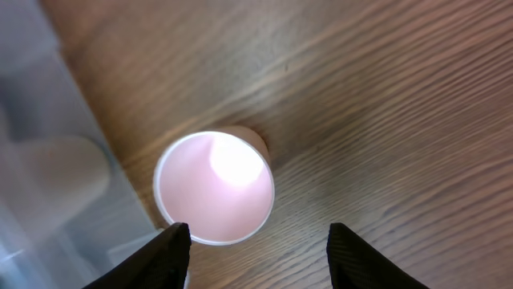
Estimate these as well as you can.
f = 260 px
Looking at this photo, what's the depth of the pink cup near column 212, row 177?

~230 millimetres.

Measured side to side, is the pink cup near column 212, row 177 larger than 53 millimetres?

Yes.

